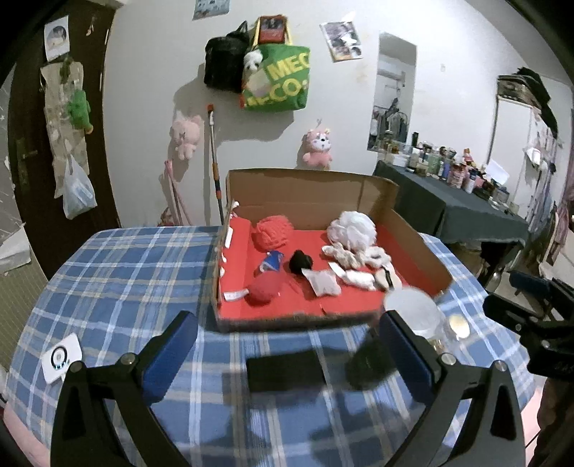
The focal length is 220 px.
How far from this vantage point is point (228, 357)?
0.240 meters

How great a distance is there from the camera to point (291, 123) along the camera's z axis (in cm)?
112.0

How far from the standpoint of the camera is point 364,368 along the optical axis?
19.3cm

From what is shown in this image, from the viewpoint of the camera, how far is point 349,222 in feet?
1.412

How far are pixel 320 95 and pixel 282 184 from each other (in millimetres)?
983

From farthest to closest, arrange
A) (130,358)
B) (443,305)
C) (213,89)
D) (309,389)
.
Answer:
(213,89) → (443,305) → (309,389) → (130,358)

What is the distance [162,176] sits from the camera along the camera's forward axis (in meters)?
1.198

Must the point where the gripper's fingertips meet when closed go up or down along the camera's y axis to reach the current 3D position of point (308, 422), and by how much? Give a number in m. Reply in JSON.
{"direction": "down", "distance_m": 0.149}

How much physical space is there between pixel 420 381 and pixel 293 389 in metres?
0.130

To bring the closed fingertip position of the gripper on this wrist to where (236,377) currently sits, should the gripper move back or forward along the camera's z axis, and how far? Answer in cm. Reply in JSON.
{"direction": "forward", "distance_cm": 8.8}

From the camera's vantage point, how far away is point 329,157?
119.7 cm

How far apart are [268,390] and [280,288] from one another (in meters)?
0.174

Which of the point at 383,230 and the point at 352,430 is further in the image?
the point at 383,230

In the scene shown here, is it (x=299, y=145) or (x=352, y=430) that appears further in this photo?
(x=299, y=145)

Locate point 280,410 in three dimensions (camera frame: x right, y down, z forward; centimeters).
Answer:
(-0.8, 17.3, 19.2)

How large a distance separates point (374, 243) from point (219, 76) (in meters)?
1.044

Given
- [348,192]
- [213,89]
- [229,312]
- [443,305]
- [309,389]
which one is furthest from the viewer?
[213,89]

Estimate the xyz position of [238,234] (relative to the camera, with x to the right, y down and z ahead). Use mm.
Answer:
(-92, -27, 407)

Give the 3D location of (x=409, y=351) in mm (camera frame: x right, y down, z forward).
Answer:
(50, 42, 74)

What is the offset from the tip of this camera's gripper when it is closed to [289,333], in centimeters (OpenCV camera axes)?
(0.3, 7.7, 14.5)

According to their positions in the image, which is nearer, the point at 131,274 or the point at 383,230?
the point at 131,274

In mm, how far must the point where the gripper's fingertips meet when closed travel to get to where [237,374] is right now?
155

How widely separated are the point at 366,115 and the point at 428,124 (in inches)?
20.26

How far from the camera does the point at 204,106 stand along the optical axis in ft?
3.266

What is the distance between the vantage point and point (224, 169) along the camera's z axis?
4.059 feet

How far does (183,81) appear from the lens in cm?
88.0

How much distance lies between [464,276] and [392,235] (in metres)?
0.212
